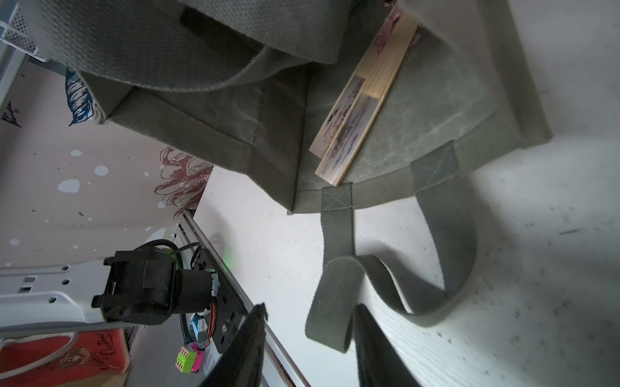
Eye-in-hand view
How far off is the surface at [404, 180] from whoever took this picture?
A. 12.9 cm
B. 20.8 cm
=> B
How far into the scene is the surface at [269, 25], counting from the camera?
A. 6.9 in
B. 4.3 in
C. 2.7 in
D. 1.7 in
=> B
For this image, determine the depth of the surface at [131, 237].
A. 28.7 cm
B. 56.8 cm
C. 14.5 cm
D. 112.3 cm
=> B
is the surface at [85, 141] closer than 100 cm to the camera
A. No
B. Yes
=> B
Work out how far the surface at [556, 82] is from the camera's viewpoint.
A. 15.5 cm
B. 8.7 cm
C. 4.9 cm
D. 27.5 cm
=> A
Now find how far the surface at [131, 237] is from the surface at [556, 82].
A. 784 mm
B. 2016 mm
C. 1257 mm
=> A
